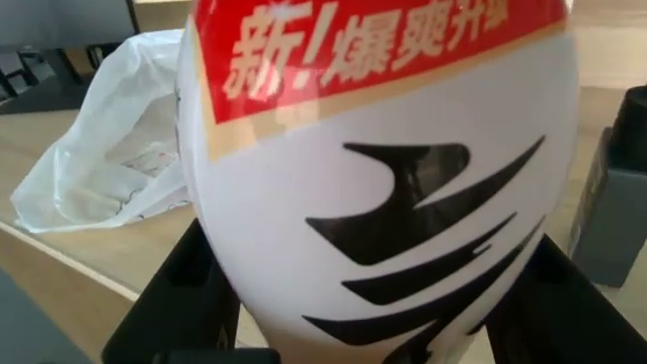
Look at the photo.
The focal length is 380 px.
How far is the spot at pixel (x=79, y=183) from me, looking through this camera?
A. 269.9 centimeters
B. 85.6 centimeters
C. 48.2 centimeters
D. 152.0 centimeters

C

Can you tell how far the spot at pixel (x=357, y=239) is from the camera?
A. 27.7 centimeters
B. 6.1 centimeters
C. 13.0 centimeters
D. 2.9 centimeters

B

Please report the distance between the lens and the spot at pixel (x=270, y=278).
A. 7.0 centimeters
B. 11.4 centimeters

A

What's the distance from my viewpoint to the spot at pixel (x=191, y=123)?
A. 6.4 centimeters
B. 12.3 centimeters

A

